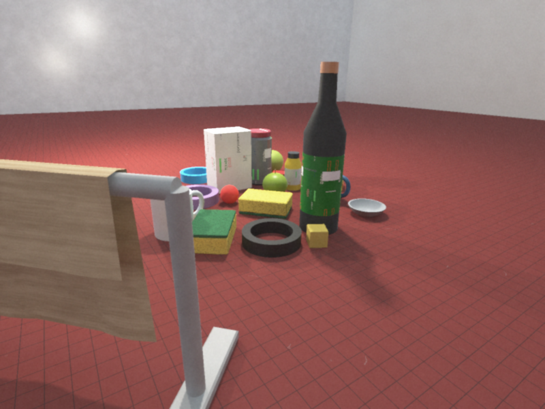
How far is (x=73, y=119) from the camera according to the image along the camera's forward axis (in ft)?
6.915

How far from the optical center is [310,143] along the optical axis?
56.6 cm

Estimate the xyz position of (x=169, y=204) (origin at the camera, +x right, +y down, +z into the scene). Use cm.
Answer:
(-7.0, 0.0, 22.4)

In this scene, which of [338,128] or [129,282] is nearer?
[129,282]

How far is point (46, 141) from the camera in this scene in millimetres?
1427

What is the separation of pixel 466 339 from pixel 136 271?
0.365 metres

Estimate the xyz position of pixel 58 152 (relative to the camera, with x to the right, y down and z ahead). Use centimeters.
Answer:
(-80.5, -19.6, 123.5)

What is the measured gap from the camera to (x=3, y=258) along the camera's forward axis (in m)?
0.271

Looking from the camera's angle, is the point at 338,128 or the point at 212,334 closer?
the point at 212,334

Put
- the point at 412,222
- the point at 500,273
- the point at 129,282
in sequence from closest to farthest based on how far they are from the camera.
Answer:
the point at 129,282
the point at 500,273
the point at 412,222

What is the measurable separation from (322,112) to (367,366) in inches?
15.24

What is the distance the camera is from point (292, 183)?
0.850m

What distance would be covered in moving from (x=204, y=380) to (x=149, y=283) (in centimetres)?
21.6

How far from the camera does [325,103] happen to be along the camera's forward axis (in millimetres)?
552

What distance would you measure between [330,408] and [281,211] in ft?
1.387

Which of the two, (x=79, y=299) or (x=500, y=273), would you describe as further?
(x=500, y=273)

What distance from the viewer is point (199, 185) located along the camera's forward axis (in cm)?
80.8

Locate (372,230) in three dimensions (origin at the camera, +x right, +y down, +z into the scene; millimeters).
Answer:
(196, 51, 639)

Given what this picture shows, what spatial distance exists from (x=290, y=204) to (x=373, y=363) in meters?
0.418

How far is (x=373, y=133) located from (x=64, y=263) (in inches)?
67.25

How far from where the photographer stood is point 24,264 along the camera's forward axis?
0.880ft

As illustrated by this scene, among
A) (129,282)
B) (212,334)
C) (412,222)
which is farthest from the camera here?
(412,222)

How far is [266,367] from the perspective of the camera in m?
0.337
